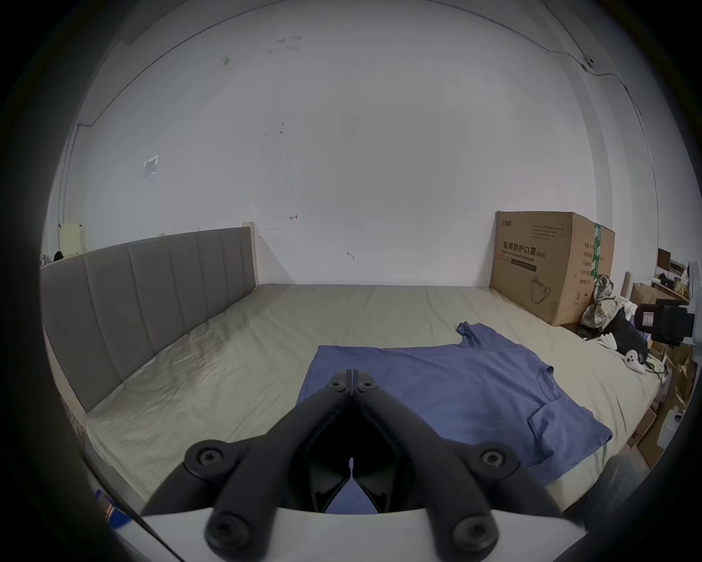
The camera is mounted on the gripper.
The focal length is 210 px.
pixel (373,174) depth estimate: 105.6 centimeters
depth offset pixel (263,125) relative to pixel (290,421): 90.8 centimeters
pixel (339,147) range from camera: 101.6 centimeters
